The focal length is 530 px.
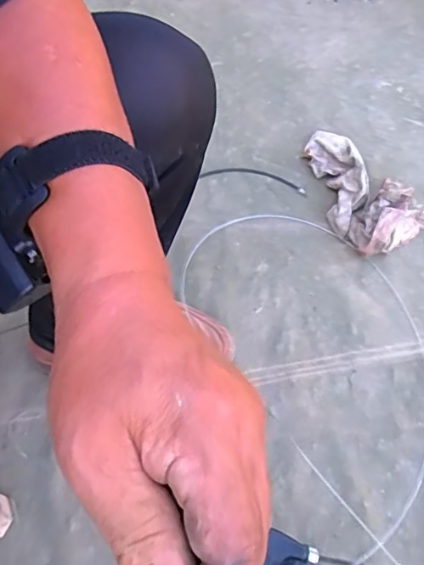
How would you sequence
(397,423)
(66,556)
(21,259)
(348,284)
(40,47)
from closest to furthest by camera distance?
1. (40,47)
2. (21,259)
3. (66,556)
4. (397,423)
5. (348,284)

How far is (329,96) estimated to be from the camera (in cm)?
96.3

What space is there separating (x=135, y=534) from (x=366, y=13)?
116.3cm

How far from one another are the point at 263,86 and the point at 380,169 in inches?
10.72

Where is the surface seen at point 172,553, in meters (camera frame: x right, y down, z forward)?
(-0.012, 0.090, 0.205)

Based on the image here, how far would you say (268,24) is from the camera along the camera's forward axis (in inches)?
42.01

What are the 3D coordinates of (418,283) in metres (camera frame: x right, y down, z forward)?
(0.314, -0.001, 0.798)

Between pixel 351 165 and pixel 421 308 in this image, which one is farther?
pixel 351 165

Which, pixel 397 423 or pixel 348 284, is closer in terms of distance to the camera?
pixel 397 423

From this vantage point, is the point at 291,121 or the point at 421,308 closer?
the point at 421,308

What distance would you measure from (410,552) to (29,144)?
2.081 feet

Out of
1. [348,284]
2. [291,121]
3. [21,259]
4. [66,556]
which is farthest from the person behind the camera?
[291,121]

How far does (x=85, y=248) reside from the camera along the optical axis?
24.5 cm

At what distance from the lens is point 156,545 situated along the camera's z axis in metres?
0.204

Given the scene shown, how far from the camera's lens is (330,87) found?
38.53 inches

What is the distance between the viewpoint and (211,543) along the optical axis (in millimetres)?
194

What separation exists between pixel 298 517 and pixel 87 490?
1.755 feet

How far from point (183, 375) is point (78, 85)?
163 mm

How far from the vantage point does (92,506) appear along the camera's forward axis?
0.676ft

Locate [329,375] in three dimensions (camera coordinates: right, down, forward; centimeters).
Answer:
(16.0, 12.0, 74.3)

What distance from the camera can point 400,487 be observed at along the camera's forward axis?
685mm

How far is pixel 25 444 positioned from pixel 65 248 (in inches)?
20.48

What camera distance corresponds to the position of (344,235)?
2.717 ft
